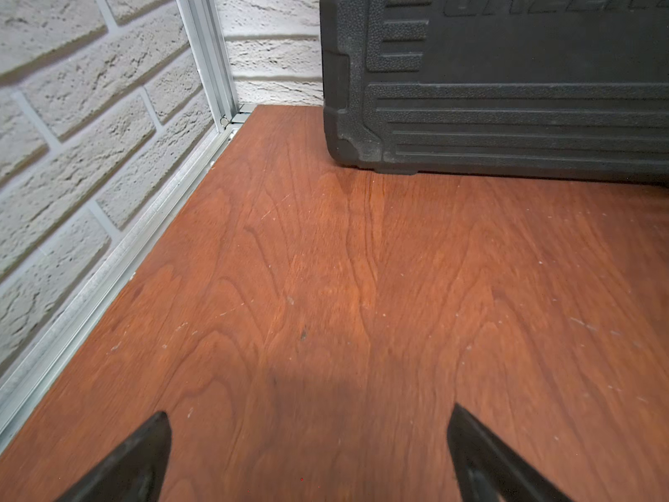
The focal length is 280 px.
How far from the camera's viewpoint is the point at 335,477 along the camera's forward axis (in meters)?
0.136

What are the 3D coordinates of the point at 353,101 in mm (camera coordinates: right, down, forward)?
(14, -114, 231)

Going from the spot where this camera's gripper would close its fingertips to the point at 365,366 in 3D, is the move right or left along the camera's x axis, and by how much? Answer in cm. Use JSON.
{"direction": "right", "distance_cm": 2.5}

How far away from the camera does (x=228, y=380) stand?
0.166 metres

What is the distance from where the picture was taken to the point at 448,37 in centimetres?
19.5

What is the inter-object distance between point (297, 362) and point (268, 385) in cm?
2.1

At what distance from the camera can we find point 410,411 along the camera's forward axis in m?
0.154

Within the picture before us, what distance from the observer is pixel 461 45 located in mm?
197

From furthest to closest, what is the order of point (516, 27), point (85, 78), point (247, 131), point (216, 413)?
point (247, 131)
point (85, 78)
point (516, 27)
point (216, 413)

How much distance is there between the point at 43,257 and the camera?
213 millimetres

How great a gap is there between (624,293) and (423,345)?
5.35 inches

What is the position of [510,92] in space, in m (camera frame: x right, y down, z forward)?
(0.125, -0.106, 0.213)

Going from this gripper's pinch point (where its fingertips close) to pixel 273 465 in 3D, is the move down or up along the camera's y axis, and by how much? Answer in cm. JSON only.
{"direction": "down", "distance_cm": 5.0}

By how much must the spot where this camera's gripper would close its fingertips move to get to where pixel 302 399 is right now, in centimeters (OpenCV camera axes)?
(-1.2, 2.8, 6.4)

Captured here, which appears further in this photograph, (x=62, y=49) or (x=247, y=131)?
(x=247, y=131)

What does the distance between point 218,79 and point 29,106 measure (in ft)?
0.778

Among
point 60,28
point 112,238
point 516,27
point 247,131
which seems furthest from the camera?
point 247,131

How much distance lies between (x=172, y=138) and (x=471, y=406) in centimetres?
38.8

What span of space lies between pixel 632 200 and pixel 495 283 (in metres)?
0.145

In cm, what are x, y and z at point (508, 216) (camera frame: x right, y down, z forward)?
(13.9, -2.6, 23.9)

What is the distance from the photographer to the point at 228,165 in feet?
1.016

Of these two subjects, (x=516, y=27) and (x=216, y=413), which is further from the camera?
(x=516, y=27)

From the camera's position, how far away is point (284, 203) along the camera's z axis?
10.35 inches

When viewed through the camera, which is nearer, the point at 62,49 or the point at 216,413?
the point at 216,413

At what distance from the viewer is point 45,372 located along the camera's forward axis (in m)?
0.196

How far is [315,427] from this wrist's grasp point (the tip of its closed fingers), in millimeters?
67

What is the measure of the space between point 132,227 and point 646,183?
1.566ft
